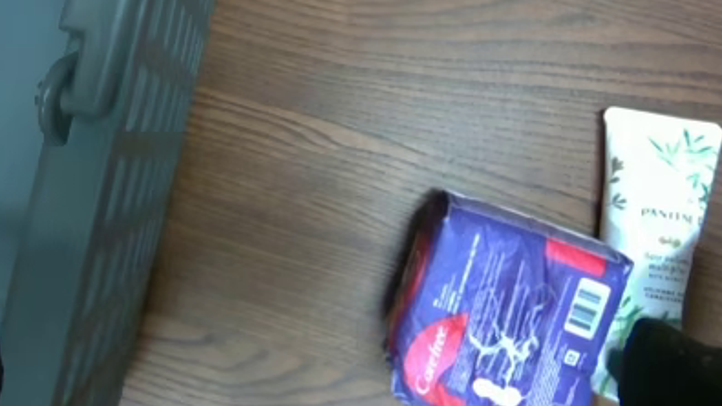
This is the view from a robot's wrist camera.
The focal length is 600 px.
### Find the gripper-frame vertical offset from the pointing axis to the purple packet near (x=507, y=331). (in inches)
7.1 down

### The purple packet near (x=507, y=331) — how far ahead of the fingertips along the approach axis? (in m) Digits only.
0.192

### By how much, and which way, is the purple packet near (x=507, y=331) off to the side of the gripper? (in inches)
4.8 to the right

